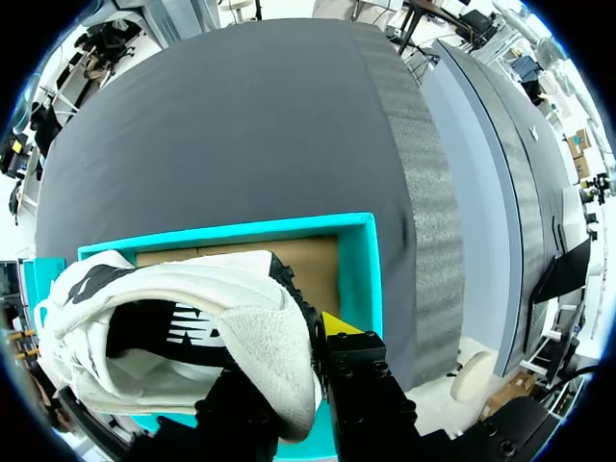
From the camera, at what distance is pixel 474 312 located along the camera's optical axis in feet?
1.741

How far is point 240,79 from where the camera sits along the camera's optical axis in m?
0.311

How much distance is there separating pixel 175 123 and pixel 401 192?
0.446 meters

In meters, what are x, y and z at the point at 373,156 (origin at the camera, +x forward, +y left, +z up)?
(0.307, -0.112, 0.132)

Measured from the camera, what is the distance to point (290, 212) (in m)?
0.295

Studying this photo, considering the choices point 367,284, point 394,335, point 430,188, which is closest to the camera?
point 367,284

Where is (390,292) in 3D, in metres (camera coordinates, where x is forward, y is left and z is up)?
(0.293, -0.132, -0.089)

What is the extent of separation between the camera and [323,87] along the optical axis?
0.316 meters

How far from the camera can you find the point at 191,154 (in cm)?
29.5

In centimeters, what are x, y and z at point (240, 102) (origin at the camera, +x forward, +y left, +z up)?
(30.6, 12.4, 24.9)

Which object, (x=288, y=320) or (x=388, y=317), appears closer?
(x=288, y=320)

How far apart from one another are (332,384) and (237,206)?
27.6cm

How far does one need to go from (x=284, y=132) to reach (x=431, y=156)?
0.277 m

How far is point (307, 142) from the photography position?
30.4 cm

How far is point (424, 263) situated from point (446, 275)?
2.33 inches

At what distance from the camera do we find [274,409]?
0.171 ft

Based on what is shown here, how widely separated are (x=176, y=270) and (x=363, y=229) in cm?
13.9

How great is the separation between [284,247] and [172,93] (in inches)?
17.34

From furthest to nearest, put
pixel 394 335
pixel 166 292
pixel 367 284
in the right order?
pixel 394 335, pixel 367 284, pixel 166 292

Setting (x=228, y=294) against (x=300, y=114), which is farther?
(x=300, y=114)

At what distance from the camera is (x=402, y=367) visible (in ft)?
0.935

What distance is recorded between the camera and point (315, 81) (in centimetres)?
31.7

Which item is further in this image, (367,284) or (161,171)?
(161,171)
